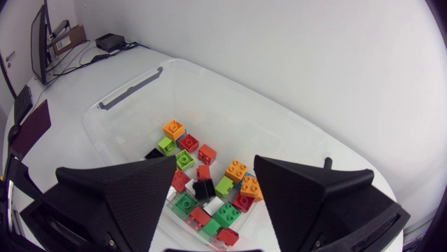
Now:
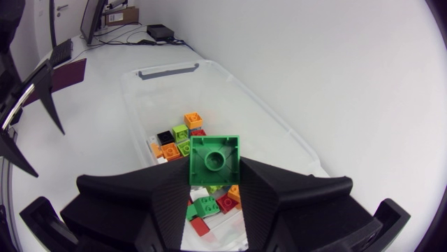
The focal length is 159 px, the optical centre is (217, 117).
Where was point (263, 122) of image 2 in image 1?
[257, 112]
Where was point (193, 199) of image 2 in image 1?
[211, 213]
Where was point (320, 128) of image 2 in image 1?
[306, 90]
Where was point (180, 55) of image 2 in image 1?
[138, 60]
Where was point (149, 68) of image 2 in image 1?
[110, 94]
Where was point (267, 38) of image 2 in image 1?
[225, 14]
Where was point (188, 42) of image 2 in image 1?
[141, 42]
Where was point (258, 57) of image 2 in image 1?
[220, 35]
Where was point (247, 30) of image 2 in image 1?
[201, 11]
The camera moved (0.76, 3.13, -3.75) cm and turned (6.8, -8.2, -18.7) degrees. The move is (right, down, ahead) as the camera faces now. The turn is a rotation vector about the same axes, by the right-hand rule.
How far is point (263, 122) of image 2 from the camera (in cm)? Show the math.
Same point in image 1: (257, 112)
Lens distortion: small
With the camera's turn undone = (257, 112) rotated by (-6.8, 8.2, 18.7) degrees = (279, 149)
Parallax in y = 149 - 122 = 27 px
Pixels from centre = 149 - 117 = 32 px
Depth = (focal length · move down - pixels from centre · move ahead) / parallax = (159 · 3.13 - 32 · (-3.75)) / 27 = (497.67 - (-120)) / 27 = 617.67 / 27 = 22.9 cm
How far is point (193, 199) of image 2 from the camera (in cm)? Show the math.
Same point in image 1: (211, 213)
Lens distortion: too large to triangulate
Depth by eye ≈ 24.2 cm
